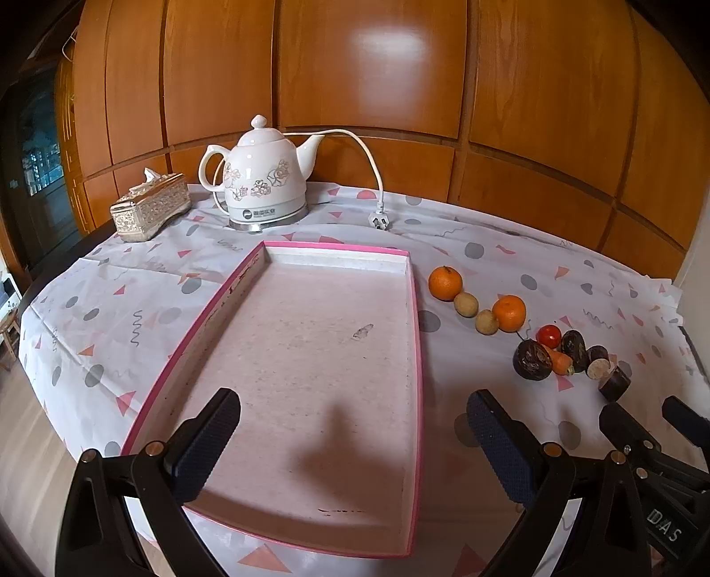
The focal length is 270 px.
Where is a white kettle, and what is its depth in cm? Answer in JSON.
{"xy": [265, 175], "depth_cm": 37.3}
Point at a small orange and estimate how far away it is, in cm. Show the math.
Position in the image: (444, 281)
Edge pixels: (445, 266), (445, 300)
Apparent size = 300 - 266 = 34 px
Real size ≈ 3.8 cm
Depth = focal length * real size / apparent size = 270 * 3.8 / 34 = 30.2 cm
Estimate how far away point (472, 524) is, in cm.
12.2
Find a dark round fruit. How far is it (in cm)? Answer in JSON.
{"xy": [531, 359], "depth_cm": 21.1}
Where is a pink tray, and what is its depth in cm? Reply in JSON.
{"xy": [311, 329], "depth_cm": 25.0}
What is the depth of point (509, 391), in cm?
20.5
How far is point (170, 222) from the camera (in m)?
0.481
